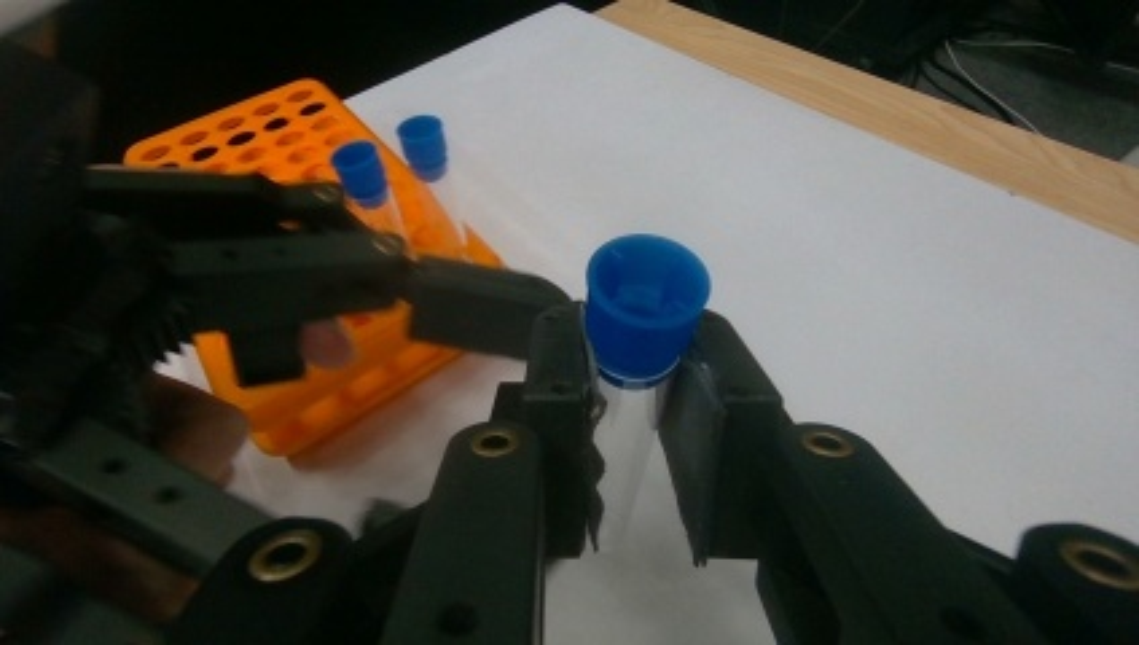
Q: When the blue-capped test tube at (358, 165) is spotted after the blue cap at (646, 275) during a straight side-to-side glance across the photo, toward which side, right or left, is the glance moving?
A: left
Q: Relative to the blue-capped test tube, does the blue cap at (646, 275) belong to the foreground or the background of the shot?
A: the foreground
Q: Should someone behind the camera, looking the same way, grab the blue-capped test tube with their right or left hand to avoid reaching across their body?
A: left
Q: Between the orange rack at (275, 135) and the image centre, which has the smaller pixel x-coordinate, the centre or the object?
A: the object
Q: Once the picture is rotated 180 degrees, which would have the larger top-origin y pixel value, the blue-capped test tube or the blue cap at (646, 275)?
A: the blue-capped test tube
